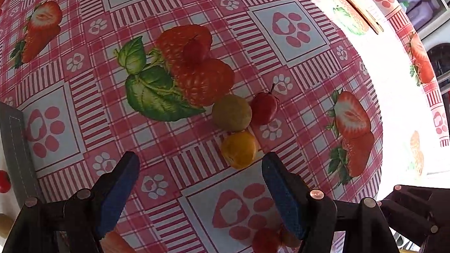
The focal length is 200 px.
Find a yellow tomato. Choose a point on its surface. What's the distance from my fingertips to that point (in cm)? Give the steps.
Where the fingertips would meet: at (199, 153), depth ≈ 13.1 cm
Yellow tomato: at (240, 148), depth ≈ 12.4 cm
Forward = object depth - fingertip depth = 12.4 - 13.1 = -0.7 cm
Right of the fingertips ≈ 2.6 cm
Down from the fingertips ≈ -0.5 cm
Distance = √(forward² + right² + down²) = √((-0.7)² + 2.6² + (-0.5)²) = 2.7 cm
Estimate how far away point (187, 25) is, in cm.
16.8
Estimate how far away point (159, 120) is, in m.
0.14
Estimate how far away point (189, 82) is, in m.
0.15
